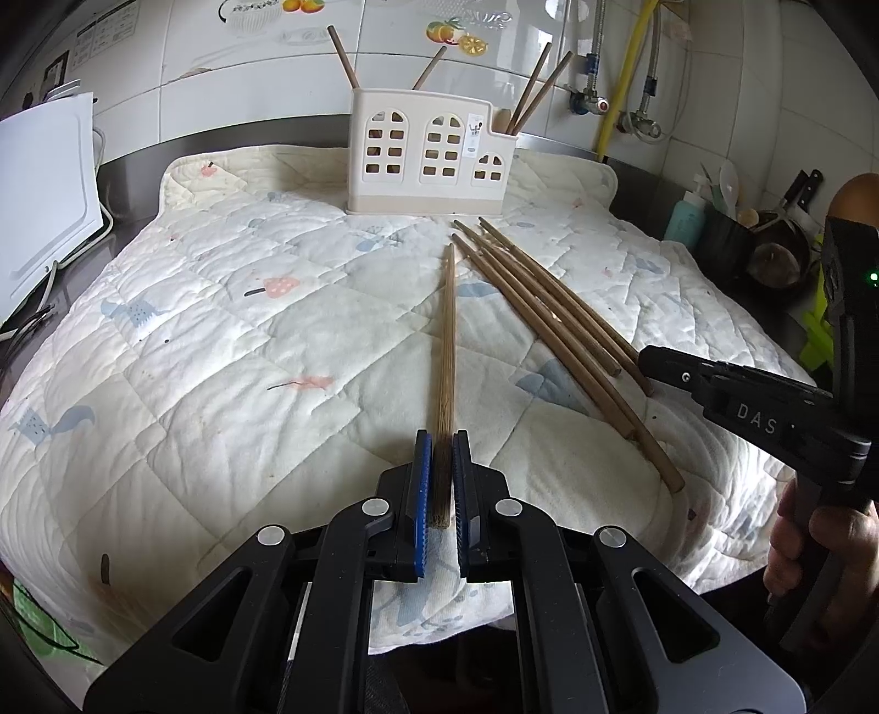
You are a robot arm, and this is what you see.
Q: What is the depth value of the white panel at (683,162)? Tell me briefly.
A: 49.9cm from the camera.
